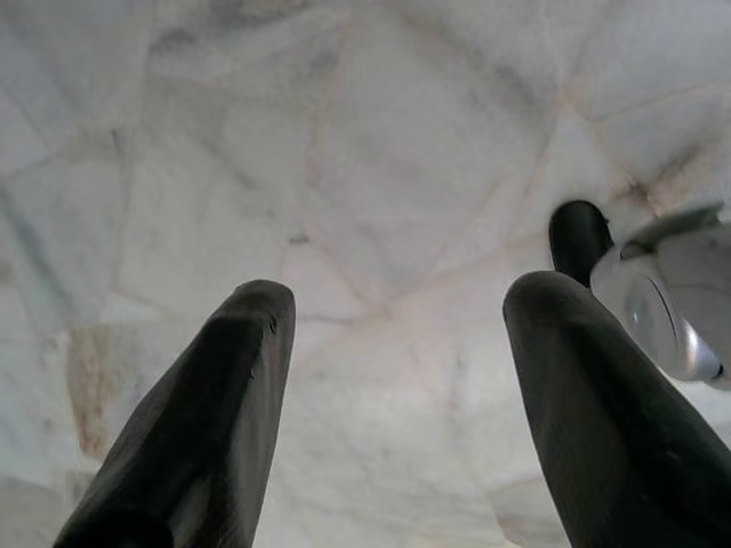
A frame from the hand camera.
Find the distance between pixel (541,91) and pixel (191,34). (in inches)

19.8

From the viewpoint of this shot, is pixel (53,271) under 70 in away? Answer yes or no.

yes

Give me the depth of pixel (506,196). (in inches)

23.4

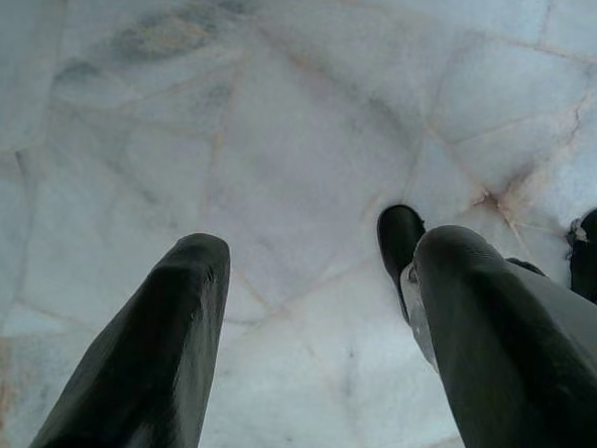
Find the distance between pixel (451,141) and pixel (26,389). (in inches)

34.0

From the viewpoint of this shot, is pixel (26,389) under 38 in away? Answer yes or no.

yes

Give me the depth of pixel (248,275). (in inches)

25.9

